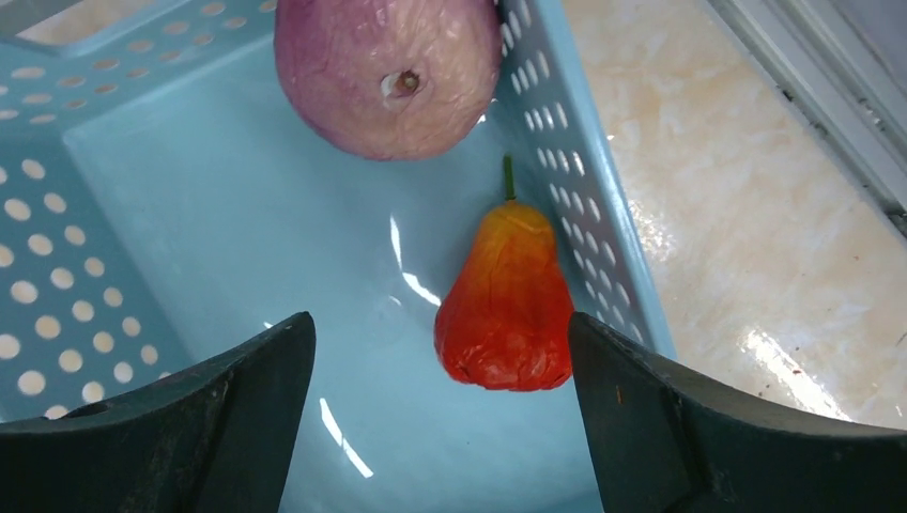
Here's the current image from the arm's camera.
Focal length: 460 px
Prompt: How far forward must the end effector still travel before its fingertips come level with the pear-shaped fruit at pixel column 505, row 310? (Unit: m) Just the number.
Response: 0.014

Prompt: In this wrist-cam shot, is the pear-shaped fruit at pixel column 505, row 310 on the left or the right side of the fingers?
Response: right

